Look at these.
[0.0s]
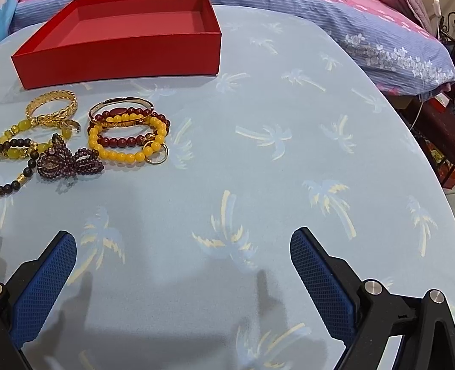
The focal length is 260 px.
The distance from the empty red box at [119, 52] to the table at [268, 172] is 18.8cm.
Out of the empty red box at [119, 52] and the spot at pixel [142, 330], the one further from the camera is the empty red box at [119, 52].
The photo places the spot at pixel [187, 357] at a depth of 12.4cm.
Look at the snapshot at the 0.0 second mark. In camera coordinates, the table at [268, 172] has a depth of 20.5cm.
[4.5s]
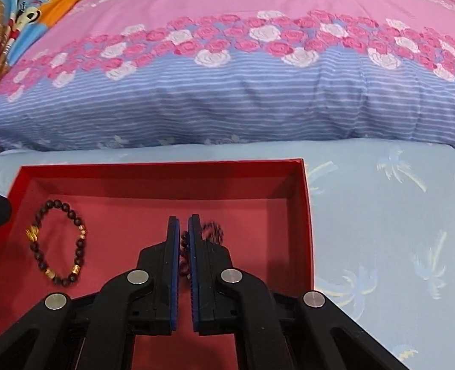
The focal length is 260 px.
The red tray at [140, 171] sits 18.0cm from the camera.
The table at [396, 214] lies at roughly 18.0cm from the camera.
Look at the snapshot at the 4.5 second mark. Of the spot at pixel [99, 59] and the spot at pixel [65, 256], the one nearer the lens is the spot at pixel [65, 256].
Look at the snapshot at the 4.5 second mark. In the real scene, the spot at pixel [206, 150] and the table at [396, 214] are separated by 17.7cm, point to point.
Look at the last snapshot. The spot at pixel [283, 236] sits 18.5cm from the camera.
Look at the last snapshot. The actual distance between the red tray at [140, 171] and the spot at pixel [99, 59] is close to 21.1cm.
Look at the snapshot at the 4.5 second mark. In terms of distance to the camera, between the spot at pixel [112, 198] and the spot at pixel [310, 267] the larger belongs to the spot at pixel [112, 198].
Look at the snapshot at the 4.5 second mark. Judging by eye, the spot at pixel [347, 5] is 30.2cm from the camera.
